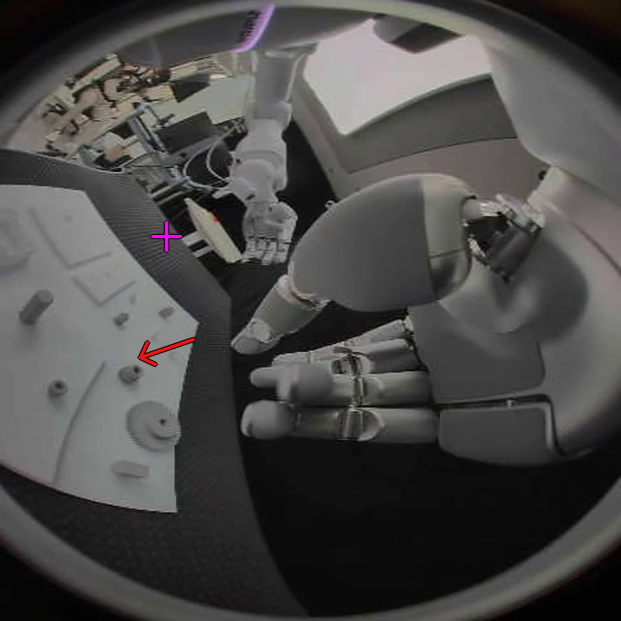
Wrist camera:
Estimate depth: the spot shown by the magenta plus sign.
0.490 metres.
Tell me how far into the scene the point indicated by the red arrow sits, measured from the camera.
0.200 metres.
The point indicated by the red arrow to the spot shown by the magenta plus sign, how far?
0.489 metres.
